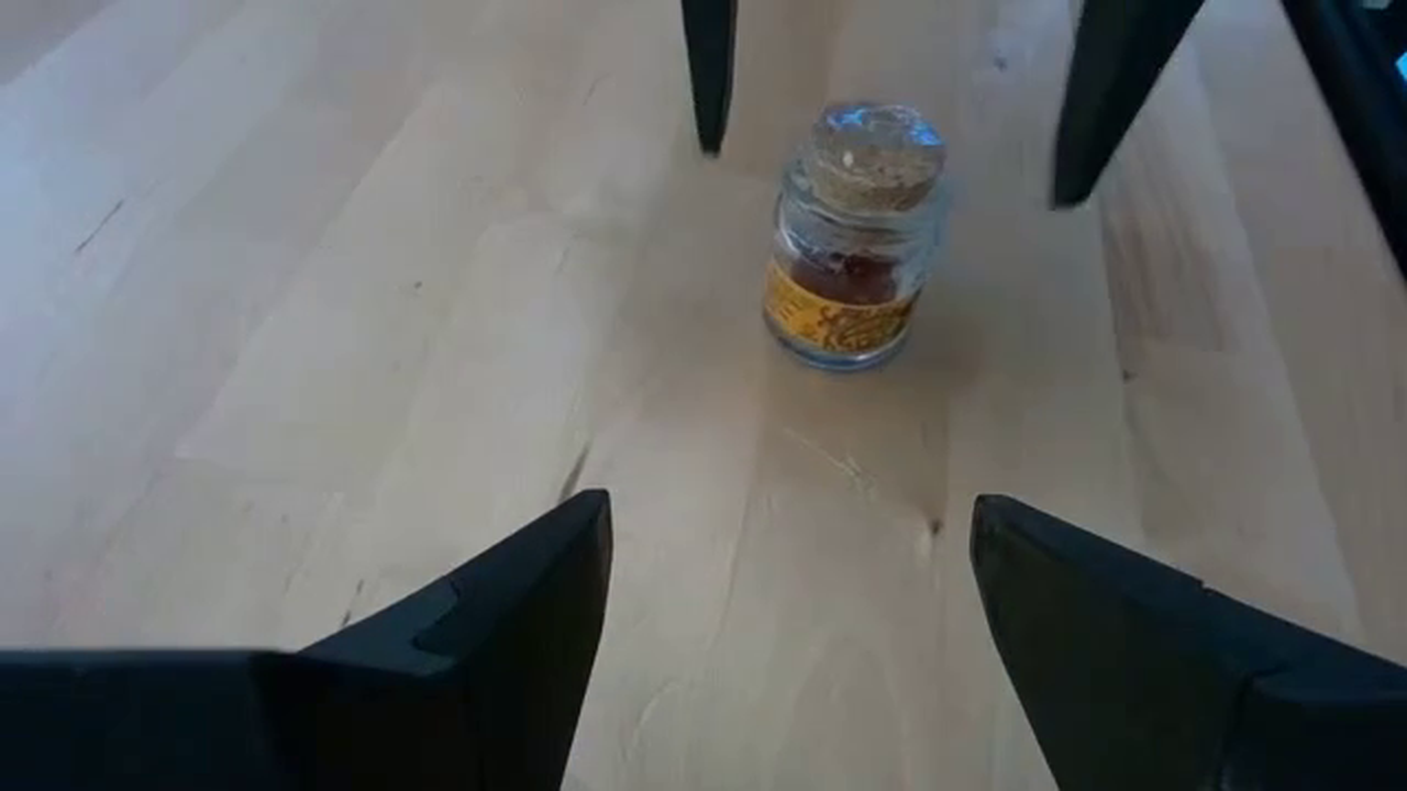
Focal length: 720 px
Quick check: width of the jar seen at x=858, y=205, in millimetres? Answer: Roughly 37 millimeters
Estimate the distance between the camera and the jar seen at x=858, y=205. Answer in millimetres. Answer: Roughly 152 millimeters
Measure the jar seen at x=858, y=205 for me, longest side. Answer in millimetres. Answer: Roughly 64 millimeters
